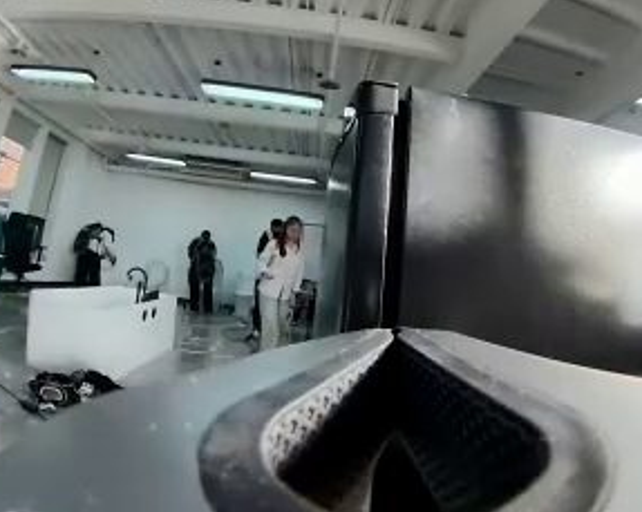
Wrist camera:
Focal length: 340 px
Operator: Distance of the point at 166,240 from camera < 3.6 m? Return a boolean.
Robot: False
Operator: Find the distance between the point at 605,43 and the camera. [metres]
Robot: 2.529 m
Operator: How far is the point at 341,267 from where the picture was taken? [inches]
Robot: 9.8 in
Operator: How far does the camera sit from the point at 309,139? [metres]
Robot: 4.485 m
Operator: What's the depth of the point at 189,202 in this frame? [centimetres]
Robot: 487.8 cm
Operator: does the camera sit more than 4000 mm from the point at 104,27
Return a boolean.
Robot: False
